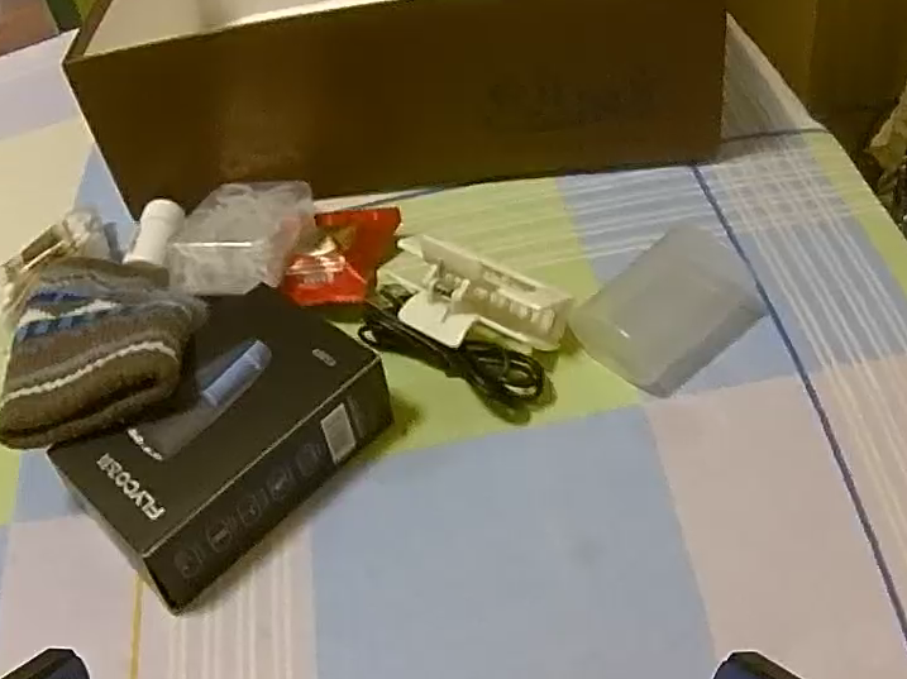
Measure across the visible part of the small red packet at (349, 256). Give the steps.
True size ≈ 3.9 cm
Opposite edges: (307, 236), (376, 270)
Apparent size = √((376 - 307)² + (270 - 236)²) = 77 px
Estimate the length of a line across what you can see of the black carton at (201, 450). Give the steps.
True size ≈ 12.6 cm
Opposite edges: (111, 531), (338, 328)
Apparent size = √((338 - 111)² + (531 - 328)²) = 305 px
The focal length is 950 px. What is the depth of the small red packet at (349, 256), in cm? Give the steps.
Depth = focal length × true size / apparent size = 950 × 3.9 / 77 = 48.1 cm
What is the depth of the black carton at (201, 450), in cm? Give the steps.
Depth = focal length × true size / apparent size = 950 × 12.6 / 305 = 39.2 cm
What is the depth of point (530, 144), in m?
0.49
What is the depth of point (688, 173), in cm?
49.1
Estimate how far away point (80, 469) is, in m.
0.37
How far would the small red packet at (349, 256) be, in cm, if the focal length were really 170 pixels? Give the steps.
Depth = focal length × true size / apparent size = 170 × 3.9 / 77 = 8.6 cm
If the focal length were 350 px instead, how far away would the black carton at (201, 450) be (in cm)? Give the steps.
Depth = focal length × true size / apparent size = 350 × 12.6 / 305 = 14.5 cm
